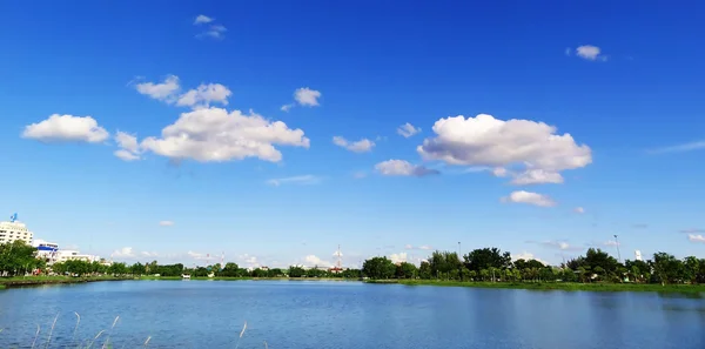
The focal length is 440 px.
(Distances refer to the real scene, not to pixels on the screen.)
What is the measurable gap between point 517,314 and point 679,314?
1746 cm

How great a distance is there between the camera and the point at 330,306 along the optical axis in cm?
6456

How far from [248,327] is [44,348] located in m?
16.4

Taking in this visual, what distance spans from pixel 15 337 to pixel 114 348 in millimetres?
8669

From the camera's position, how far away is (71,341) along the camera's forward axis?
30.0 meters

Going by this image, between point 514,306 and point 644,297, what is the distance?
1239 inches

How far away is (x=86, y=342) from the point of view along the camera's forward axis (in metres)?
29.5

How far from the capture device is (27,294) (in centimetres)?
6988

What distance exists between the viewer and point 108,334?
33.7 metres

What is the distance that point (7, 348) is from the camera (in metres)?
26.8

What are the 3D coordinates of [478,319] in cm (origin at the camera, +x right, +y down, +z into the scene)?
(1348, 1543, 4675)

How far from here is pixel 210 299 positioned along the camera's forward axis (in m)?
77.8

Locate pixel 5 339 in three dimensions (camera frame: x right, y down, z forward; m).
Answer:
(-23.84, 11.30, 30.08)

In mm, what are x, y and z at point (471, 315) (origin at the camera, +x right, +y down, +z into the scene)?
(13691, 16186, 50281)

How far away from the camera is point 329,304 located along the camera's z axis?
6675cm

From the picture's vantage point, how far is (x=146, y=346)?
2875 centimetres
